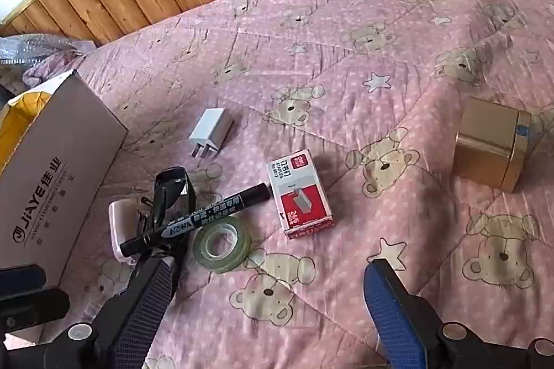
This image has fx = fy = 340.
> Would a ruler show the cardboard box at pixel (301, 204) as wider than 3.3 inches? Write 1 for yes and 0 for no.
0
> Depth comparison between the cardboard box at pixel (301, 204) and the gold tin: which is farther?
The cardboard box.
> Tell me how far into the scene the tape roll at pixel (222, 244) sits, measured from the camera. (in inches)
Approx. 11 inches.
